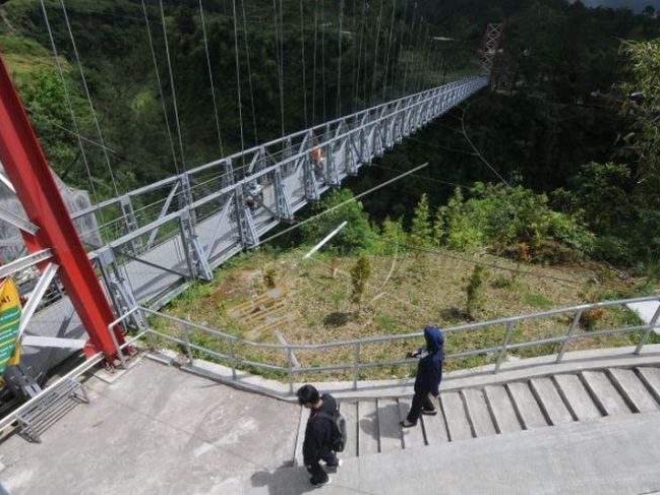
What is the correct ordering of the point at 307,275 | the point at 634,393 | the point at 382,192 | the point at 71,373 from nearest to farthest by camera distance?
the point at 634,393, the point at 71,373, the point at 307,275, the point at 382,192

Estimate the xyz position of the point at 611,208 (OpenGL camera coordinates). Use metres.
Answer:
(6.34, 0.87, -9.61)

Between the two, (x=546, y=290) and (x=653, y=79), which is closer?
(x=546, y=290)

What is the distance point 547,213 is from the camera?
828 centimetres

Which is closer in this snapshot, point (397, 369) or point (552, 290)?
point (397, 369)

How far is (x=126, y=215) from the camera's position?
5760mm

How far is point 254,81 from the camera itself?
81.6 ft

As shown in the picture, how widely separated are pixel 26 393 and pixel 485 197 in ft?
34.0

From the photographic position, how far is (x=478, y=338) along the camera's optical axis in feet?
16.6

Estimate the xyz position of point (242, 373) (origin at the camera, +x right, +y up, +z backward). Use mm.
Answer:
(-913, -1320, -4545)

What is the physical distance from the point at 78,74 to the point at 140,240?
21.2 meters

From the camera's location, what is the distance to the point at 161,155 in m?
22.4

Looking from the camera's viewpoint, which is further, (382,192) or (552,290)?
(382,192)

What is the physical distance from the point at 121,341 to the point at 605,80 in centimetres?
3146

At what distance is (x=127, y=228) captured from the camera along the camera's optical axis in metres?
6.10

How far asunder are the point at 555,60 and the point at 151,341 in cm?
3177

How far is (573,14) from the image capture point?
29825 mm

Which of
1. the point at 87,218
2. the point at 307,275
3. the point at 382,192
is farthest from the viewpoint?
the point at 382,192

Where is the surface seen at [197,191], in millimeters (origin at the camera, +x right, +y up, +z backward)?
(-3204, 1357, -10560)

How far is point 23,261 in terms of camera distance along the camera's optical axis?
377 centimetres

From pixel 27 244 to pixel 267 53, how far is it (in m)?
23.8

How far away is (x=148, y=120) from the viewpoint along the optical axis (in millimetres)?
22895

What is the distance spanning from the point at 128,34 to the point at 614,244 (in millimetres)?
28848
